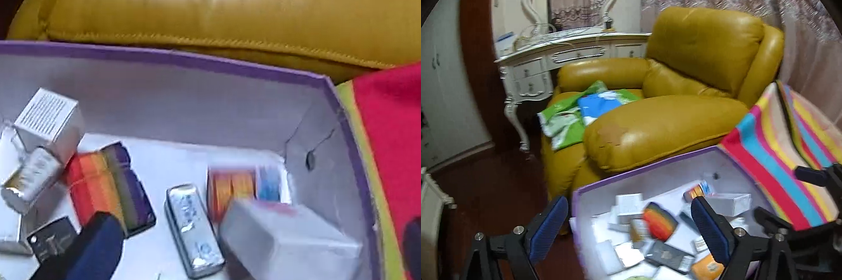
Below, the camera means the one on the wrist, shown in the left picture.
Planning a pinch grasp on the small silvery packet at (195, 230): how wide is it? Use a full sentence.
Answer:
Measured across, the small silvery packet at (195, 230) comes to 32 mm.
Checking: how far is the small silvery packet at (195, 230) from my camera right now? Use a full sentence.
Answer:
Looking through the camera, the small silvery packet at (195, 230) is about 296 mm away.
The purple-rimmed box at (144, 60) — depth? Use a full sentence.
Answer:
From the lens, the purple-rimmed box at (144, 60) is about 266 mm away.
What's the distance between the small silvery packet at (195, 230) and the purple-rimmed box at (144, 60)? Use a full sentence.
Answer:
The segment joining the small silvery packet at (195, 230) and the purple-rimmed box at (144, 60) has a length of 137 mm.
